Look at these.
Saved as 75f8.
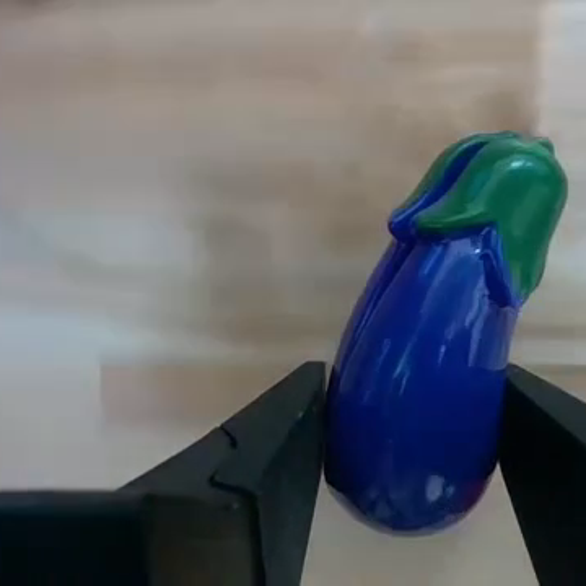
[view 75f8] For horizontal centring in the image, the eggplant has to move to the left.
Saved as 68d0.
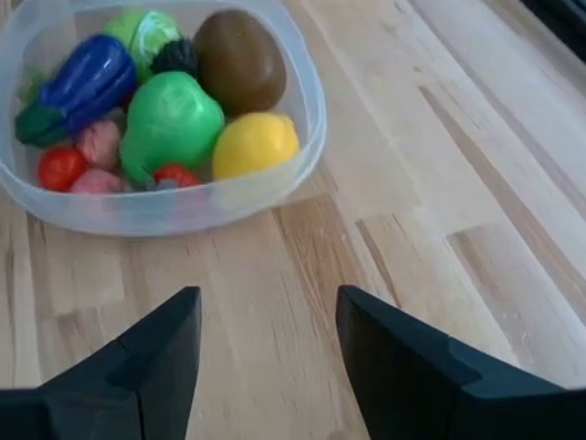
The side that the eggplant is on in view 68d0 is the left.
